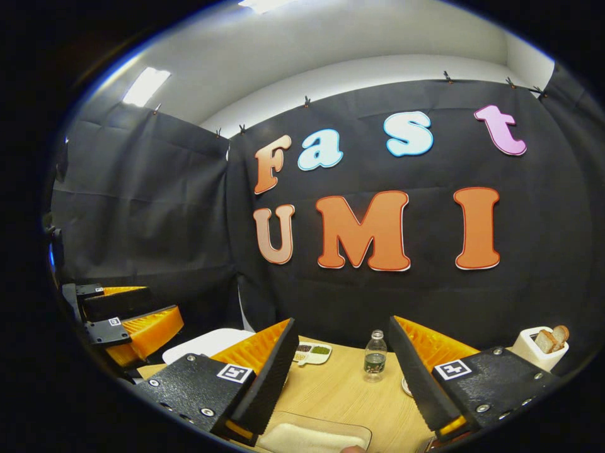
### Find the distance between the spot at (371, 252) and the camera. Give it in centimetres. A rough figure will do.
67 cm.

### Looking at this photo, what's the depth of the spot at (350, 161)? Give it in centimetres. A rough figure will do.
73 cm.

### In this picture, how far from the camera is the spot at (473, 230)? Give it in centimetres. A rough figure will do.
46 cm.

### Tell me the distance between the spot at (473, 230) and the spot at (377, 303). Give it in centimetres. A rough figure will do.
44 cm.

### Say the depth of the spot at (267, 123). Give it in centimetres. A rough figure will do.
104 cm.

